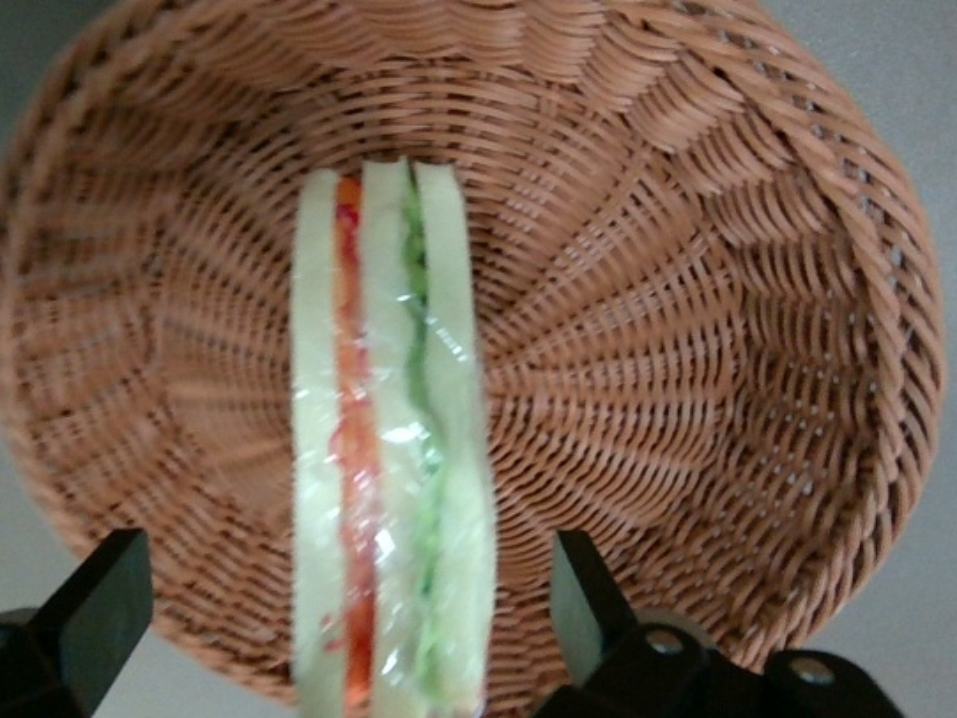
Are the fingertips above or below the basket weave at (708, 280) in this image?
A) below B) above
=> A)
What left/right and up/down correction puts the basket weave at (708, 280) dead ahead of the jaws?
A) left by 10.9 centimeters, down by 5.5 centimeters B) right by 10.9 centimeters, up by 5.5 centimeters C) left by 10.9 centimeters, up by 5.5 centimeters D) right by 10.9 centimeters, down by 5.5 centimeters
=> B)
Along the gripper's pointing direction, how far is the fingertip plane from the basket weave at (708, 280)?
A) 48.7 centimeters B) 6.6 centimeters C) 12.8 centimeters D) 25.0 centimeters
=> B)
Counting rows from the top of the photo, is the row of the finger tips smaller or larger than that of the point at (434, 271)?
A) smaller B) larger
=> B)
